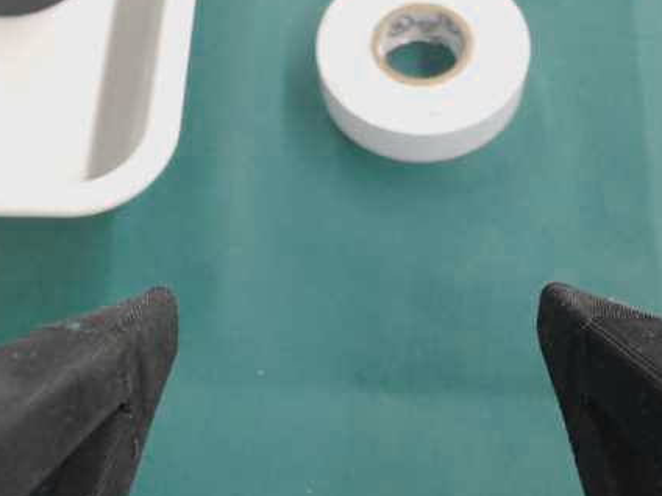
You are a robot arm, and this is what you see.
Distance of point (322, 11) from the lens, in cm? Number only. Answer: 38.7
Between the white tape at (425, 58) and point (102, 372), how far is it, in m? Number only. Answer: 0.267
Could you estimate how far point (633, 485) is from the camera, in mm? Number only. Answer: 132
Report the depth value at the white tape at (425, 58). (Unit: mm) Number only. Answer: 375
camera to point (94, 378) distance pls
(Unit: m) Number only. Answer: 0.128
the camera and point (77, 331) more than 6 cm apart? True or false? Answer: true
